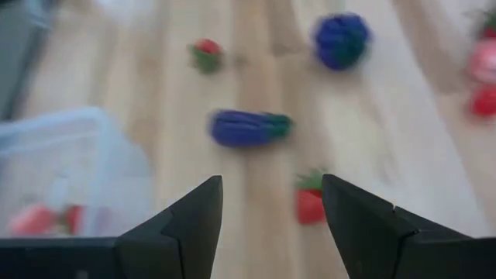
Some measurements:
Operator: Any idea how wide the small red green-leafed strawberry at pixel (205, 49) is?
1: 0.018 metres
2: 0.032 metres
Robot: 2
